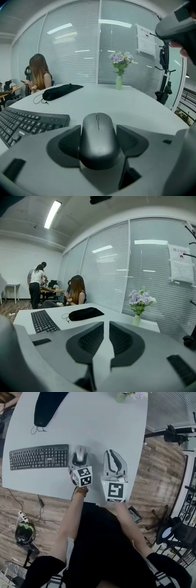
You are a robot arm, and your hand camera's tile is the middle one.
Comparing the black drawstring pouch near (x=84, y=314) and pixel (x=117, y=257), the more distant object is pixel (x=117, y=257).
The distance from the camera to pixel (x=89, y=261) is 1.155 meters.
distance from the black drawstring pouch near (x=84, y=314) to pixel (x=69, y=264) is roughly 1.935 meters
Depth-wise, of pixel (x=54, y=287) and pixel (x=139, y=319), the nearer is pixel (x=139, y=319).
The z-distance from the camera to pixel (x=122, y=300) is 0.720 meters.
